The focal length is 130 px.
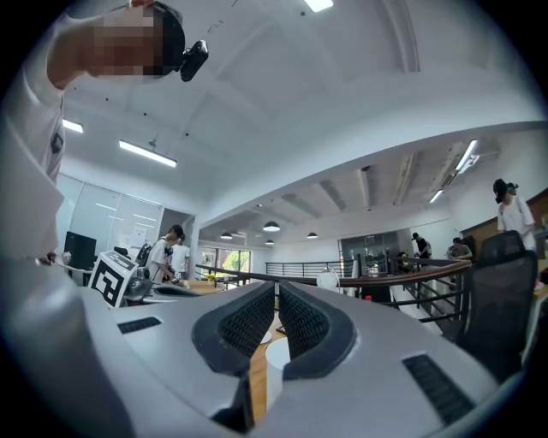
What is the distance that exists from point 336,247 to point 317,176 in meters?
5.485

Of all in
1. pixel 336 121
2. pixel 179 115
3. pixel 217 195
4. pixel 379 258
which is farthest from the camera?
pixel 379 258

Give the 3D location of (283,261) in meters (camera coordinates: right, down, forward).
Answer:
(0.536, 2.514, 7.270)

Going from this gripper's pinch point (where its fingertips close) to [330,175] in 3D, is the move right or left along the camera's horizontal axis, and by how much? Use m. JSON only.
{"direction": "right", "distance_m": 0.698}

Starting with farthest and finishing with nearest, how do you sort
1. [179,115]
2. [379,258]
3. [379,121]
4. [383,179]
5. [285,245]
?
1. [285,245]
2. [379,258]
3. [383,179]
4. [179,115]
5. [379,121]

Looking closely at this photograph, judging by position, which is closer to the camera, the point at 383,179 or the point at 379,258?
the point at 383,179

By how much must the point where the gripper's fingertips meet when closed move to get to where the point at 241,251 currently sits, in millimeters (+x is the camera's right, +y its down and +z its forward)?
(-1718, 1741, 6497)

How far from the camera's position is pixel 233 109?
2.002 metres

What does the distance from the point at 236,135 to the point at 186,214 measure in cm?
249.4

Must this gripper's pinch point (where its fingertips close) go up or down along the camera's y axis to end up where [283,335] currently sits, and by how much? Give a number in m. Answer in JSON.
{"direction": "down", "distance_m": 0.611}

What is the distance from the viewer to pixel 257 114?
2.151m

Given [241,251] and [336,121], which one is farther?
[241,251]

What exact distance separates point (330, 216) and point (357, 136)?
5776 millimetres

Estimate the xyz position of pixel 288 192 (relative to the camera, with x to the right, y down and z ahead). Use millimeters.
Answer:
(214, -375, 1898)

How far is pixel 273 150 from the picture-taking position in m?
2.111

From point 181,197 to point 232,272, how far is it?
2.647 meters

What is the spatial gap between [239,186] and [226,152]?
1.282 meters

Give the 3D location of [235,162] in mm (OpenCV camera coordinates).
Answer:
(-953, -1360, 2981)

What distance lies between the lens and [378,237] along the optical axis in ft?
16.747

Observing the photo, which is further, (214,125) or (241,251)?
(241,251)

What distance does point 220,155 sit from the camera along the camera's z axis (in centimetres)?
311.9

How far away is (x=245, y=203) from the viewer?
224.6cm

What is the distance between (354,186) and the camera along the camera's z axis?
173.04 inches

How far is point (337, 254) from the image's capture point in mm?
5828

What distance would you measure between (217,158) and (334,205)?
5.193 m

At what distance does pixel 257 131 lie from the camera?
254.5 centimetres

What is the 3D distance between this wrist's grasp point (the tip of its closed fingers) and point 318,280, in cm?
79.7
